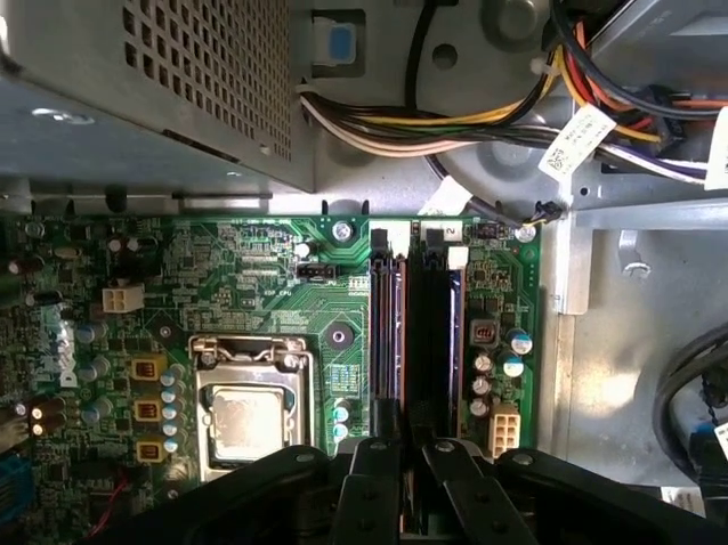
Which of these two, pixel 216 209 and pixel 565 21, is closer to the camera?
pixel 565 21

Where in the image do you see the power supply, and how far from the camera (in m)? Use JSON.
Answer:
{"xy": [148, 80], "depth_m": 0.063}

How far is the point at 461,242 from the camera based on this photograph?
0.588ft

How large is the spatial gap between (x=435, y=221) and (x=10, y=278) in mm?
182

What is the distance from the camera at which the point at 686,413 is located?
0.194 meters

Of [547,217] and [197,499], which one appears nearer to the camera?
[197,499]

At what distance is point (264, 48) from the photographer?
0.394ft

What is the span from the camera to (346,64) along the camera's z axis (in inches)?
7.25

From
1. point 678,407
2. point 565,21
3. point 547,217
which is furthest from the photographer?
point 678,407

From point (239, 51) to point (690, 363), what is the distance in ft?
0.669

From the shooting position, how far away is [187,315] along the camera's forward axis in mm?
191

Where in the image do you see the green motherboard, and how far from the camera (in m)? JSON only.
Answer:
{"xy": [283, 295], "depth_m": 0.187}

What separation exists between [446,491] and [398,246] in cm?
9.5

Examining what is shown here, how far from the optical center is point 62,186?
0.180 metres

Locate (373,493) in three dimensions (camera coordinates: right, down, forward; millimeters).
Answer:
(2, 43, 88)

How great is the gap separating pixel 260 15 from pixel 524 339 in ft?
0.460

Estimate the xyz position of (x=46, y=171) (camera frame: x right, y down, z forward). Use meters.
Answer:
(-0.085, -0.027, 0.120)

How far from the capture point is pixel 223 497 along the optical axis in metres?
0.087

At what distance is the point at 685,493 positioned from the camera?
0.170 metres
